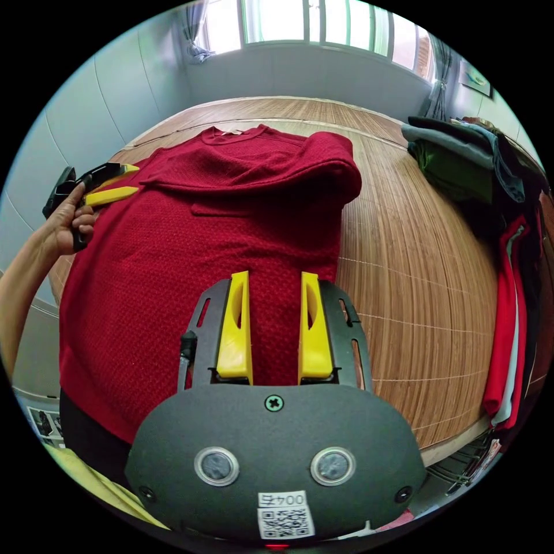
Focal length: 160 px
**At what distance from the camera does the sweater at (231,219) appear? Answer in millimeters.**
Maybe 205 mm.

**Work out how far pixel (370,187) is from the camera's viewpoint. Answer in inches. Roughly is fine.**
10 in, roughly.

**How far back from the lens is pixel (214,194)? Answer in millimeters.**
The depth is 219 mm.

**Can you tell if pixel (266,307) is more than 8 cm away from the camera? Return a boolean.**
true

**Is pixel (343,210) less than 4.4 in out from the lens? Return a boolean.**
false

